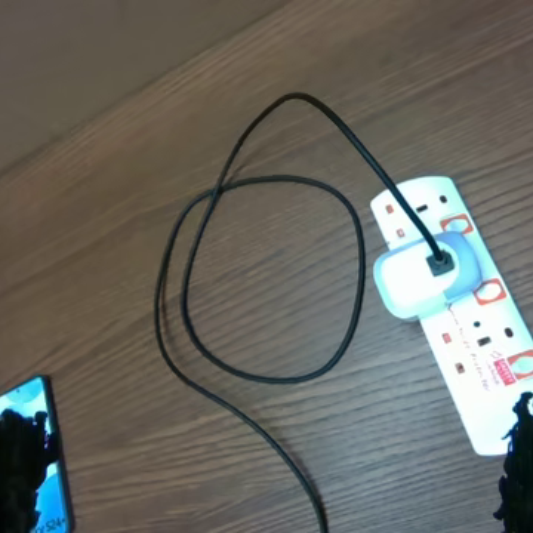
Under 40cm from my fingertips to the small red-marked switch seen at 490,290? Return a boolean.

True

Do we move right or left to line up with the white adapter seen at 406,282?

Right.

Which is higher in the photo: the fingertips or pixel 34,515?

The fingertips.

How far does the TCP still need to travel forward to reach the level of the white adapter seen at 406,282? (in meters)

0.227m.

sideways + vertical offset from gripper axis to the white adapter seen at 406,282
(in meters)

0.086m to the right, 0.079m down.

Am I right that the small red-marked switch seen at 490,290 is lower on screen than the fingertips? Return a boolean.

False.

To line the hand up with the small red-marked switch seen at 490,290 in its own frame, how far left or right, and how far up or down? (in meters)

0.148m to the right, 0.088m down.

